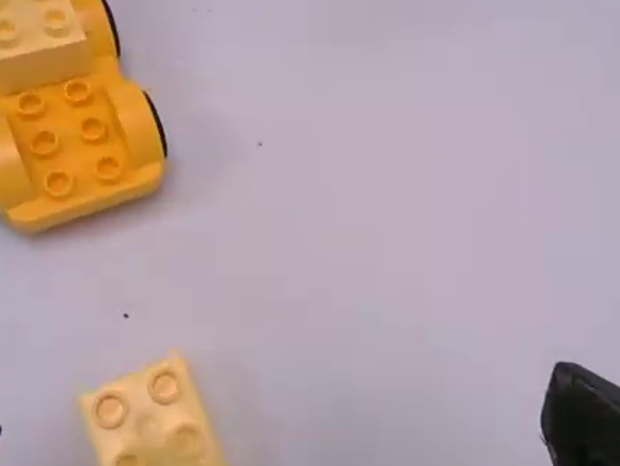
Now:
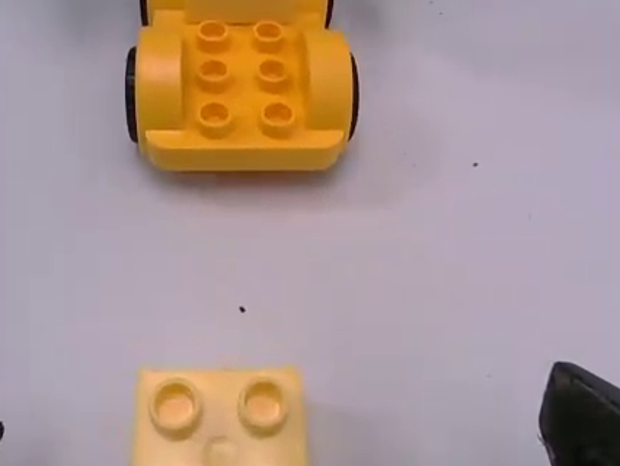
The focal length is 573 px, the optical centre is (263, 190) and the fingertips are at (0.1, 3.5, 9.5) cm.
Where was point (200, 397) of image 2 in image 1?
[123, 396]
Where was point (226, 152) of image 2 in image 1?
[76, 207]
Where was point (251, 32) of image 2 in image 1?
[61, 94]
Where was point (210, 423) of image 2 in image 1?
[135, 409]
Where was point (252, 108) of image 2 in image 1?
[86, 167]
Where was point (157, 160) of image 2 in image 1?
[21, 227]
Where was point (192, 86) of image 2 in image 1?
[31, 161]
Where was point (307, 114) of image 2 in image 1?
[129, 155]
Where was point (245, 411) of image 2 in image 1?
[154, 393]
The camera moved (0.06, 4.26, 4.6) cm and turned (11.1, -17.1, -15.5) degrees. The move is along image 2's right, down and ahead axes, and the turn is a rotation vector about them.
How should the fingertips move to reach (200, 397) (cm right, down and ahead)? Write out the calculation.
Same point in image 1: (123, 396)
Lens distortion: small
Corrected for the turn = (123, 396) rotated by (-11.1, 17.1, 15.5) degrees = (224, 494)
Shift in y = 494 - 397 = 97 px
Pixels from centre = 494 - 190 = 304 px
Depth = (focal length · move down - pixels from centre · move ahead) / shift = (573 · 4.26 - 304 · 4.6) / 97 = (2440.98 - 1398.4) / 97 = 1042.58 / 97 = 10.7 cm
Right of the camera = (x - centre x) · depth / focal length = (200 - 263) · 10.7 / 573 = -1.2 cm
Down from the camera = (y - centre y) · depth / focal length = (397 - 190) · 10.7 / 573 = 3.9 cm
Offset = (right, down, depth) - fingertips = (-1.2, 3.9, 10.7) - (0.1, 3.5, 9.5) = (-1.3, 0.4, 1.2) cm
Between the fingers? maybe
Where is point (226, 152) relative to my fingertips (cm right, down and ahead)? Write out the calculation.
Same point in image 1: (76, 207)
Lens distortion: small
Corrected for the turn = (76, 207) rotated by (-11.1, 17.1, 15.5) degrees = (238, 289)
Shift in y = 289 - 152 = 137 px
Pixels from centre = 289 - 190 = 99 px
Depth = (focal length · move down - pixels from centre · move ahead) / shift = (573 · 4.26 - 99 · 4.6) / 137 = (2440.98 - 455.4) / 137 = 1985.58 / 137 = 14.5 cm
Right of the camera = (x - centre x) · depth / focal length = (226 - 263) · 14.5 / 573 = -0.9 cm
Down from the camera = (y - centre y) · depth / focal length = (152 - 190) · 14.5 / 573 = -1.0 cm
Offset = (right, down, depth) - fingertips = (-0.9, -1.0, 14.5) - (0.1, 3.5, 9.5) = (-1.0, -4.5, 5.0) cm
Between the fingers? no
